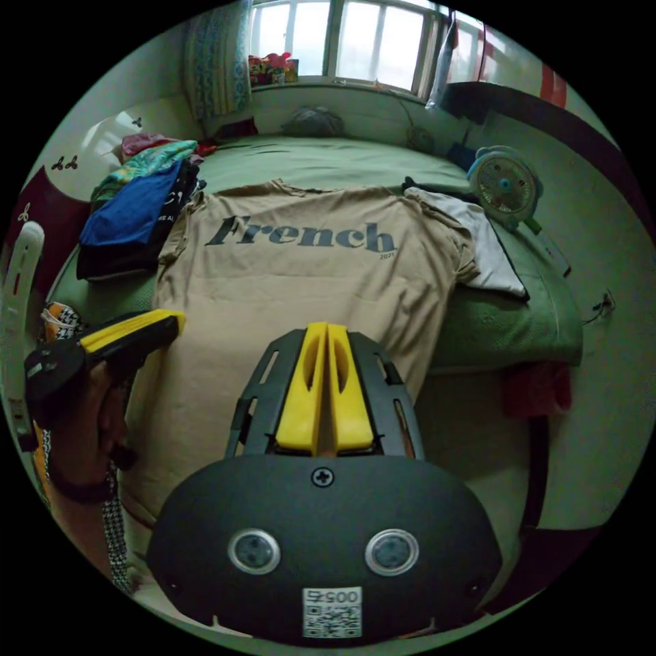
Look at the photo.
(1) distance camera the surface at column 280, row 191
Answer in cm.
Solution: 40.4 centimeters
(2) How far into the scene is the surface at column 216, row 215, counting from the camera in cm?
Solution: 36.0 centimeters
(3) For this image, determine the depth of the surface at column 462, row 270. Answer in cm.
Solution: 25.8 centimeters
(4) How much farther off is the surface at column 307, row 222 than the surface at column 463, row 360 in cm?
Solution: 4.8 centimeters
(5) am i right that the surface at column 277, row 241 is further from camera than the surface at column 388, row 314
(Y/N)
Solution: Y
